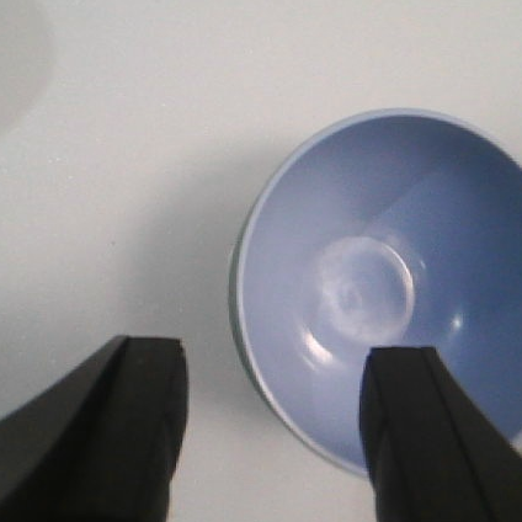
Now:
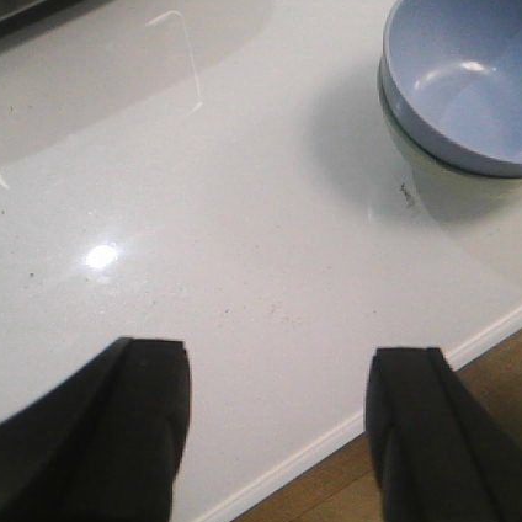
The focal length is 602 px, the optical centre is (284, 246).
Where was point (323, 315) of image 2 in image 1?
out of view
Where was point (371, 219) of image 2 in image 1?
[221, 437]
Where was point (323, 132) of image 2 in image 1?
[147, 294]
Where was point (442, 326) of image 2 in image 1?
out of view
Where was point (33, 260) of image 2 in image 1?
out of view
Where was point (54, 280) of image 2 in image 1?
out of view
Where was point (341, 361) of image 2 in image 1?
out of view
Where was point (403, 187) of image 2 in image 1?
hidden
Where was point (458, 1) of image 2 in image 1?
[343, 145]
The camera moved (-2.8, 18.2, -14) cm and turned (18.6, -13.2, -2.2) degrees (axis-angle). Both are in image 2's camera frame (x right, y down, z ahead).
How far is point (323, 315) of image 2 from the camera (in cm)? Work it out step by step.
Same point in image 1: out of view, so can't triangulate
Depth by eye ≈ 34.5 cm
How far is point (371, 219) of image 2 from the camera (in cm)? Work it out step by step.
Same point in image 1: (221, 437)
Lens distortion: small
Without the rotation = (221, 437) rotated by (-18.6, 13.2, 2.2) degrees = (350, 687)
Disparity in y = 687 - 219 = 468 px
Pixels from centre = 687 - 246 = 441 px
Depth = (focal length × move down - pixels from centre × move ahead) / disparity = (602 × 18.2 - 441 × (-14)) / 468 = (10956.4 - (-6174)) / 468 = 17130.4 / 468 = 36.6 cm
